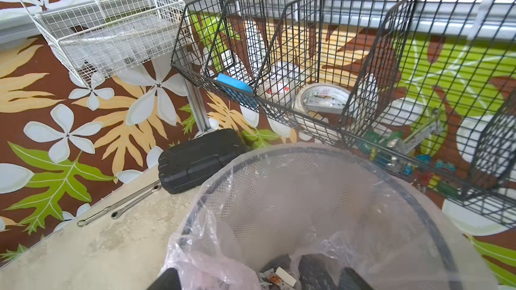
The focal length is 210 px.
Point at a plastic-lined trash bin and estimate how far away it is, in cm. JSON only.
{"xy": [297, 201], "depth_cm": 31.0}
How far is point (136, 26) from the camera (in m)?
0.535
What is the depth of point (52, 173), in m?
0.552
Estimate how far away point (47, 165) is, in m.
0.539
